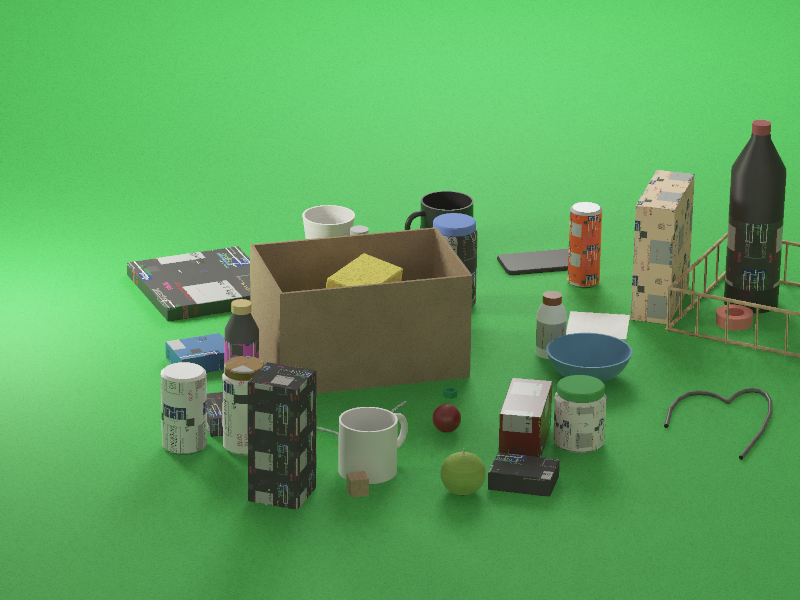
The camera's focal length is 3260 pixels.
**Question:** Which of these is closer to the viewer: point [456, 58] or point [769, 425]? Answer in JSON.
**Answer:** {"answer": "point [769, 425]"}

**Question:** Checking: how far is the box at [281, 435] from the bowl at [589, 355]? Use centimetres. Answer in JSON.
**Answer:** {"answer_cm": 69}

**Question:** How far is the ball at [446, 418] from me, looking through this camera? Use centimetres. Answer in JSON.
**Answer:** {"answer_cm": 481}

